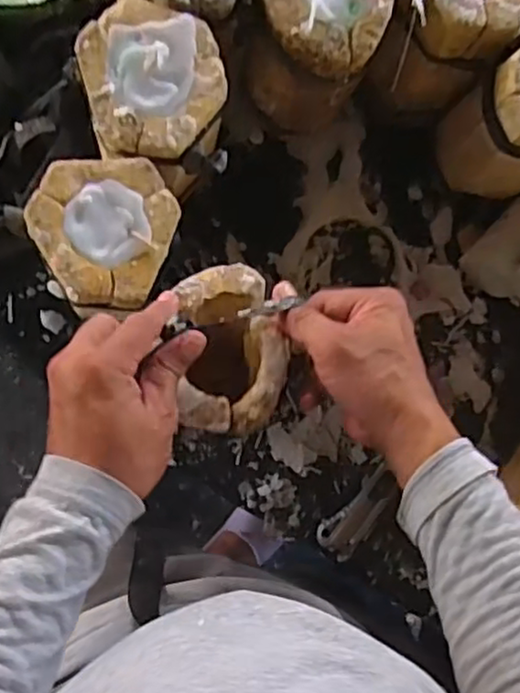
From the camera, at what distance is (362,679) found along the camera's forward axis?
291 mm

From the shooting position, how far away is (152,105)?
45.4 centimetres

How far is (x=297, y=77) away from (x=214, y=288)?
0.548ft

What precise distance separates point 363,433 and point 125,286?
18.2 centimetres

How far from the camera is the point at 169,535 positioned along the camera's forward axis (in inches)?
49.36

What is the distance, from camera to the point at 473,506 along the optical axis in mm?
388

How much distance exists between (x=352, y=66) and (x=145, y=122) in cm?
14.2

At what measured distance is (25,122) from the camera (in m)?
0.536

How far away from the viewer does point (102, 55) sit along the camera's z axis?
0.456 metres

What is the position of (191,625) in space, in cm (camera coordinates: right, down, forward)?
(-3.6, 14.6, 33.6)

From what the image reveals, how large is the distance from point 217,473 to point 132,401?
0.219m

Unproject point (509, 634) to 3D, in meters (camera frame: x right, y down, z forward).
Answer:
(0.137, 0.159, 0.355)

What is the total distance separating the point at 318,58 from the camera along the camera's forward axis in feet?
1.570

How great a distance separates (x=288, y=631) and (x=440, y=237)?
0.410 metres

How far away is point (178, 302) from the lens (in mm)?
446

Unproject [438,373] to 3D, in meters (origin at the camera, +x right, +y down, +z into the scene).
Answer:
(0.161, 0.028, 0.625)

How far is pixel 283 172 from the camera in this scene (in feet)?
2.111

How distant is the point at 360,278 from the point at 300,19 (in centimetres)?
22.1
